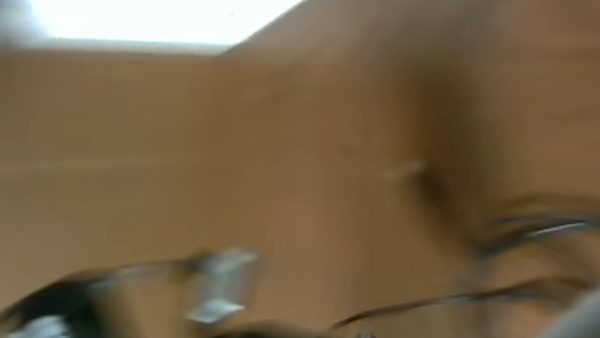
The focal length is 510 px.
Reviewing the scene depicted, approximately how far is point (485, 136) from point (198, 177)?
0.752 metres

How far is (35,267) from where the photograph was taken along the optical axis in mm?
959

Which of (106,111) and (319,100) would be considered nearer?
(319,100)

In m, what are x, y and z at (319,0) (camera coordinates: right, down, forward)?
(0.026, -0.214, 0.664)

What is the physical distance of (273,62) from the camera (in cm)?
84.3

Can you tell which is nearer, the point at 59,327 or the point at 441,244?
the point at 59,327

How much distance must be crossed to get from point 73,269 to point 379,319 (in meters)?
0.667

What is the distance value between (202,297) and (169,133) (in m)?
0.704

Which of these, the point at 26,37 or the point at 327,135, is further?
the point at 26,37

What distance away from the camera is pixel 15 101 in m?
0.928

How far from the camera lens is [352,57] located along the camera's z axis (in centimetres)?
58.8

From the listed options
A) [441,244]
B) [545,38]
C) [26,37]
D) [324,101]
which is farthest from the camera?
[26,37]

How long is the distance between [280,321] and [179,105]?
18.15 inches

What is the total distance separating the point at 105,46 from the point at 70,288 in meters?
0.713

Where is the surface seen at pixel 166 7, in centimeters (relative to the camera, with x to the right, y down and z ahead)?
(-20.2, -24.6, 80.6)

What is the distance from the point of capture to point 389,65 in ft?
1.692

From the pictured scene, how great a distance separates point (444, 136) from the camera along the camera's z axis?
438 mm

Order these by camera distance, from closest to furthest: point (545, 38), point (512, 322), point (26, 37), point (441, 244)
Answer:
point (545, 38) → point (512, 322) → point (441, 244) → point (26, 37)

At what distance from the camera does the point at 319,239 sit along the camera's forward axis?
0.710m

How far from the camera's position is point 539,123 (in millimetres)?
341

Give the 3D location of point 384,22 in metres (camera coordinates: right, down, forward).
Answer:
(0.086, -0.147, 0.521)

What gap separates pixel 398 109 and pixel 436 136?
6.7 centimetres

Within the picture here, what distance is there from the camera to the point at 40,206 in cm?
95.5
